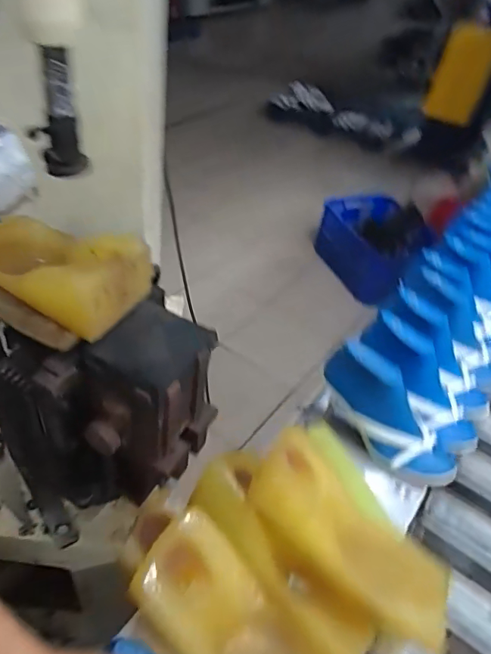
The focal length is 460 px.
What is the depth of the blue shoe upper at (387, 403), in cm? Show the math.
Opposite edges: (334, 352), (444, 485)
True size ≈ 31.8 cm
Apparent size = √((444 - 334)² + (485 - 352)²) = 173 px
Depth = focal length · true size / apparent size = 460 · 31.8 / 173 = 84.6 cm
